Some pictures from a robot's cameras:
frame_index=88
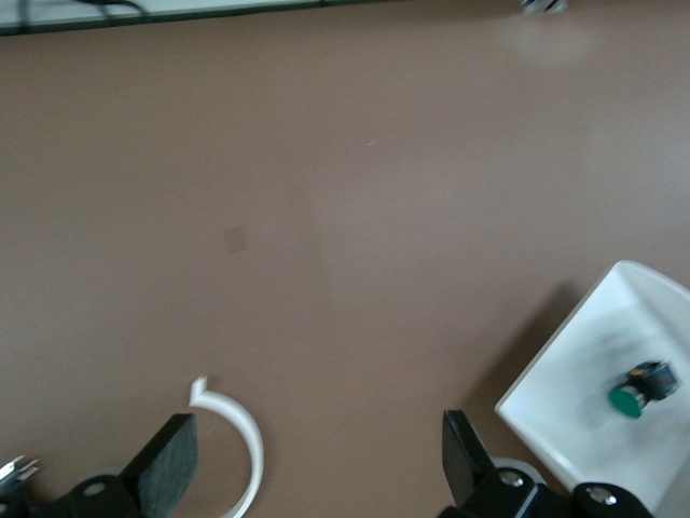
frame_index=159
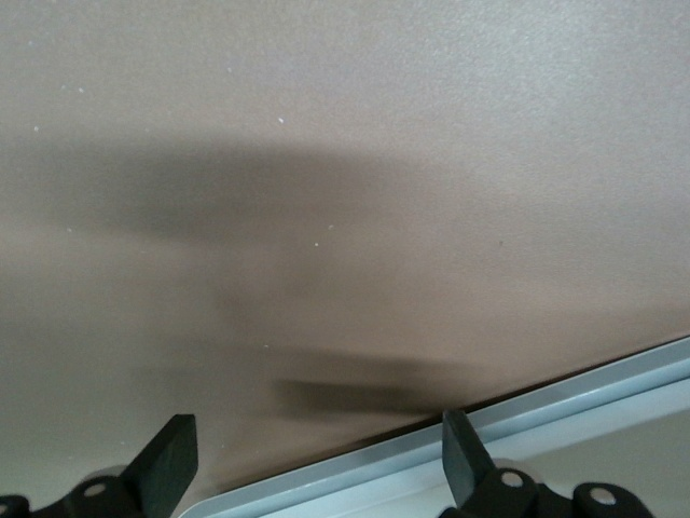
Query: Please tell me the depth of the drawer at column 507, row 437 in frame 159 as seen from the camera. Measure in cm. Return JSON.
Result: {"value_cm": 16.5}
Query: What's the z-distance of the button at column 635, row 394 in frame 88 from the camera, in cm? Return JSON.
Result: {"value_cm": 55.0}
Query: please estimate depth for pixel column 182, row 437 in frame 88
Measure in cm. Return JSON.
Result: {"value_cm": 13.7}
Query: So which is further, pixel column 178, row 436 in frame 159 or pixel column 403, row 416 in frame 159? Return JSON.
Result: {"value": "pixel column 403, row 416 in frame 159"}
